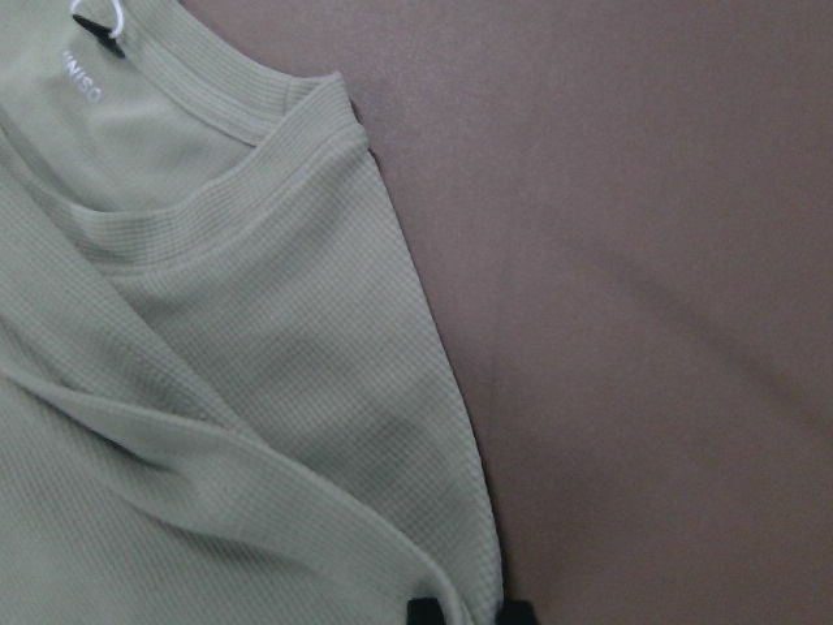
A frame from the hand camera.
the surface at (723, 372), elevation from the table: 0 in.
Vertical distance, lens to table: 7 in.
